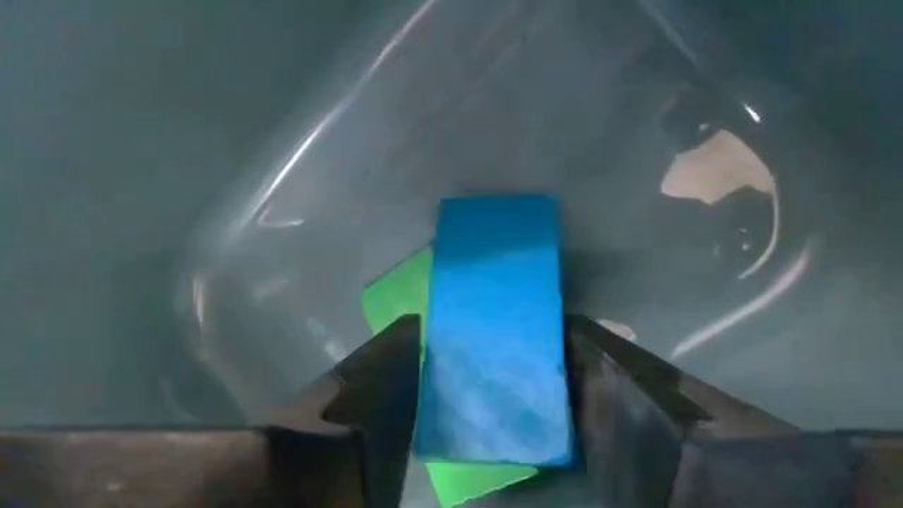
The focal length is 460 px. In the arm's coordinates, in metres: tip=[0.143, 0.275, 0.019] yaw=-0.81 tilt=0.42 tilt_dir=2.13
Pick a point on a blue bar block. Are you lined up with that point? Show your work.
Blue bar block: pixel (493, 325)
Where the gripper would land: (496, 337)
Gap right in the image ≈ 0.003 m
Gap up in the image ≈ 0.009 m
Image right, in the arm's axes = (cos(yaw), sin(yaw)) = (cos(-0.81), sin(-0.81)) = (0.689, -0.724)
Image up, in the arm's axes = (-sin(yaw), cos(yaw)) = (0.724, 0.689)
Move = gap right × image right + gap up × image up = 0.003 × (0.689, -0.724) + 0.009 × (0.724, 0.689) = (0.009, 0.004) m
Goal = tip + move = (0.143, 0.275) + (0.009, 0.004) = (0.152, 0.279) m
Length of the move = √(0.009² + 0.004²) = 0.010 m
Lined up (within 0.02 m)? 0.010 < 0.02, so yes
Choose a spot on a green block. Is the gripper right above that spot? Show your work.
Green block: pixel (402, 288)
Where the gripper would land: (496, 337)
Gap right in the image ≈ -0.032 m
Gap up in the image ≈ 0.004 m
Image right, in the arm's axes = (cos(yaw), sin(yaw)) = (cos(-0.81), sin(-0.81)) = (0.689, -0.724)
Image up, in the arm's axes = (-sin(yaw), cos(yaw)) = (0.724, 0.689)
Move = gap right × image right + gap up × image up = -0.032 × (0.689, -0.724) + 0.004 × (0.724, 0.689) = (-0.019, 0.026) m
Goal = tip + move = (0.143, 0.275) + (-0.019, 0.026) = (0.124, 0.301) m
Length of the move = √((-0.019)² + 0.026²) = 0.032 m
Lined up (within 0.02 m)? 0.032 ≥ 0.02, so no
